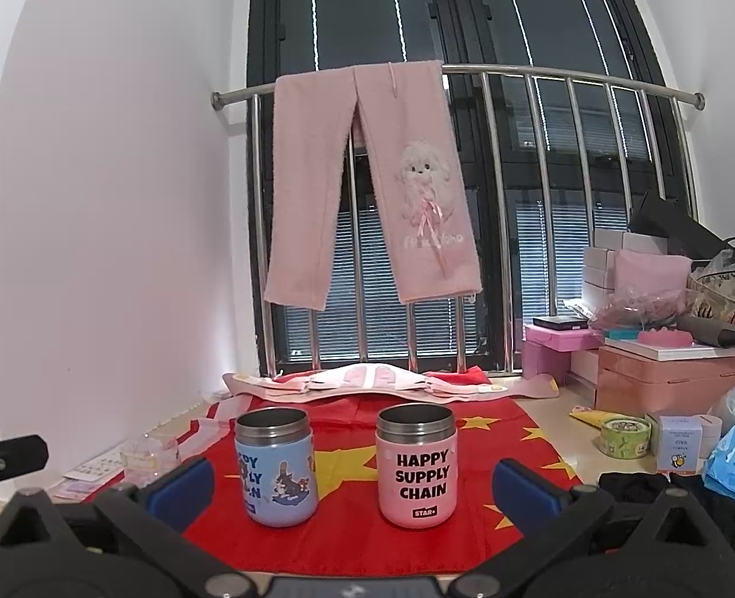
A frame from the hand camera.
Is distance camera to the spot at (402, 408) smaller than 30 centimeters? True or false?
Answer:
False.
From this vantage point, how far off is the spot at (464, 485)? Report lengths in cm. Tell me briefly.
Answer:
The range from the camera to the spot at (464, 485) is 46.9 centimeters.
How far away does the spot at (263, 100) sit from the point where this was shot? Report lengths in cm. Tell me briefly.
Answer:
The distance between the lens and the spot at (263, 100) is 117.2 centimeters.
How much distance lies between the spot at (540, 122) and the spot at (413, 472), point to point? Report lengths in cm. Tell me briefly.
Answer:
The Euclidean distance from the spot at (540, 122) to the spot at (413, 472) measures 110.4 centimeters.
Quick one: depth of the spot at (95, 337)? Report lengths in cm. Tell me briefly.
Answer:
Seen from the camera, the spot at (95, 337) lies at a depth of 63.7 centimeters.
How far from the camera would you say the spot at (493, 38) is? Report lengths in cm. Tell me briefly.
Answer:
Along the camera's viewing axis, the spot at (493, 38) is 120.4 centimeters out.
